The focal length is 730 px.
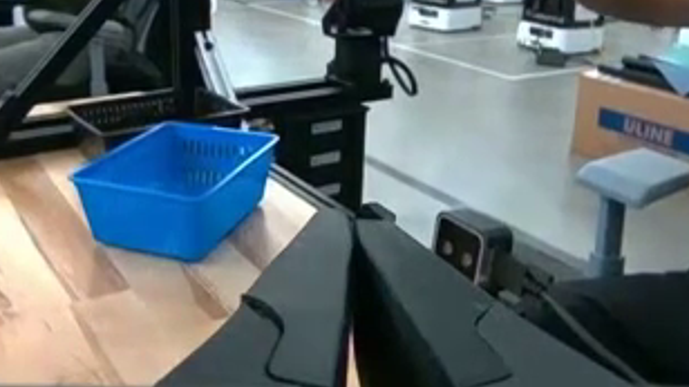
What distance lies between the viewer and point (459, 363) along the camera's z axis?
0.064 meters

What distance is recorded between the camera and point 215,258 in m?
0.547

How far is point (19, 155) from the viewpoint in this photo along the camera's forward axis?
724 millimetres

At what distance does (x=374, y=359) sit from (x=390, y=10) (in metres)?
0.858

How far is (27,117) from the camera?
0.751 metres

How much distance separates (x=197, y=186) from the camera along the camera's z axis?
659 mm

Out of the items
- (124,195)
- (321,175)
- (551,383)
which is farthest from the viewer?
(321,175)

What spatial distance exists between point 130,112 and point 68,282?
11.81 inches

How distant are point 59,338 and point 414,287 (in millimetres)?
414

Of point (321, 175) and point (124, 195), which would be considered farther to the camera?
point (321, 175)

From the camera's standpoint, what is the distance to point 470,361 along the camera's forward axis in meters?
0.064

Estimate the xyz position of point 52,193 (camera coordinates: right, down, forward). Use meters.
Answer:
(-0.266, 0.000, 0.644)

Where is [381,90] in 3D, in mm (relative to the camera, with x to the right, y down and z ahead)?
(47, -137, 957)

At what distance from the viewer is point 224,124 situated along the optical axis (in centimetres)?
72.9

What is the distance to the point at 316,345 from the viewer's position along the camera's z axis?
6.6 centimetres

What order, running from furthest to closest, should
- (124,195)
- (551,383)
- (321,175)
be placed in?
(321,175)
(124,195)
(551,383)

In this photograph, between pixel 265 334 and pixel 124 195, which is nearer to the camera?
pixel 265 334

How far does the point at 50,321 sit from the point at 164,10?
45.2 centimetres

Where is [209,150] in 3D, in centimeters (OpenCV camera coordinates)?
(-12.3, -3.9, 65.1)

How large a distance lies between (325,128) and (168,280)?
1.453 ft

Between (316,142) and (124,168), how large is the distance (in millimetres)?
359

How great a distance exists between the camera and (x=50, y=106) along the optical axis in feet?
2.541
